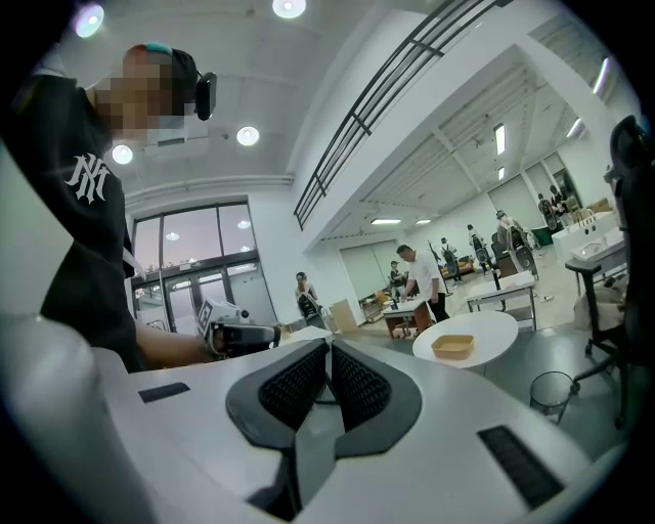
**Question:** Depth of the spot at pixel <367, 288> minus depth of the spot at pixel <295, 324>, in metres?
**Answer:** Around 1.95 m deeper.

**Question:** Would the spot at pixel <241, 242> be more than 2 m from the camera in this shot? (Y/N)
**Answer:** Y.

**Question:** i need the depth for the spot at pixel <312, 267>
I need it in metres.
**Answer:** About 4.32 m from the camera.

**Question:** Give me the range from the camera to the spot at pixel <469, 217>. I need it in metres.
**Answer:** Maybe 4.41 m.

